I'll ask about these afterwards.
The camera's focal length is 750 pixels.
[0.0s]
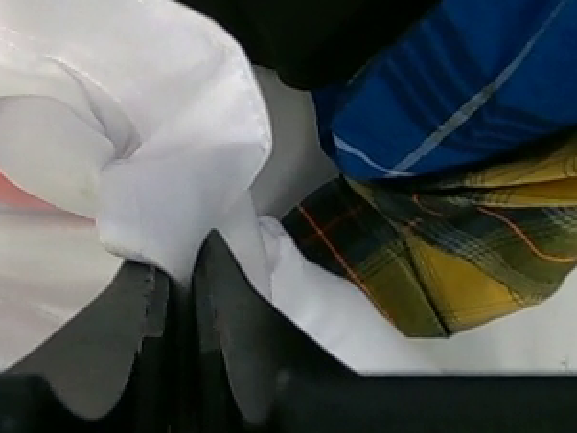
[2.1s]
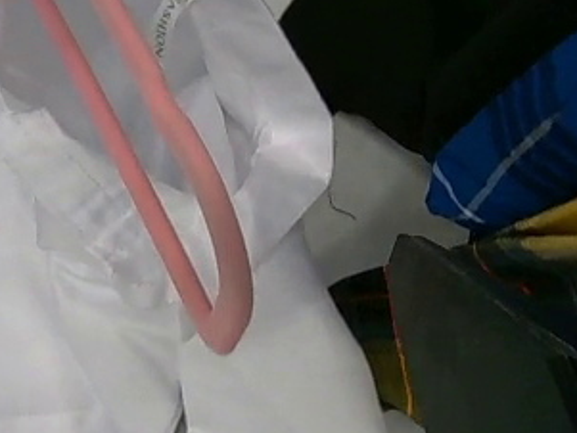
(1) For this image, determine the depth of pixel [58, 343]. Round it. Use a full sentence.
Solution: The camera's distance to pixel [58, 343] comes out to 18 inches.
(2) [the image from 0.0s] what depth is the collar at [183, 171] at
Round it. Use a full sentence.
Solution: The collar at [183, 171] lies at roughly 5 inches from the camera.
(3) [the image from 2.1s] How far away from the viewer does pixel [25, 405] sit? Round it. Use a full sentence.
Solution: From the lens, pixel [25, 405] is about 18 inches away.
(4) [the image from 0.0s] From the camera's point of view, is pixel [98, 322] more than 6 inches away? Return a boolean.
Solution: False
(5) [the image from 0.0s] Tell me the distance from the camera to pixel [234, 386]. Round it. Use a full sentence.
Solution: Relative to the camera, pixel [234, 386] sits at a depth of 3 inches.
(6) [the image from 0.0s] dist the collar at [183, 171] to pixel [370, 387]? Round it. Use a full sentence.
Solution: A string stretched from the collar at [183, 171] to pixel [370, 387] would measure 4 inches.
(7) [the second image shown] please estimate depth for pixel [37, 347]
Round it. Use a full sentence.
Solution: The camera sees pixel [37, 347] at a depth of 18 inches.
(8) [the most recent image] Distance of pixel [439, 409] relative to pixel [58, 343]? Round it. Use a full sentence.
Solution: The 3D distance between pixel [58, 343] and pixel [439, 409] comes to 15 inches.
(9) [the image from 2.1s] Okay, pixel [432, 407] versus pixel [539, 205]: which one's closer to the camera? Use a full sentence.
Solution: Checking pixel [432, 407] against pixel [539, 205], the one with less depth is pixel [432, 407].
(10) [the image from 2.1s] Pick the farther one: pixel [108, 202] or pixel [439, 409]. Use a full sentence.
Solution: From the camera's viewpoint, the farther of pixel [108, 202] and pixel [439, 409] is pixel [108, 202].
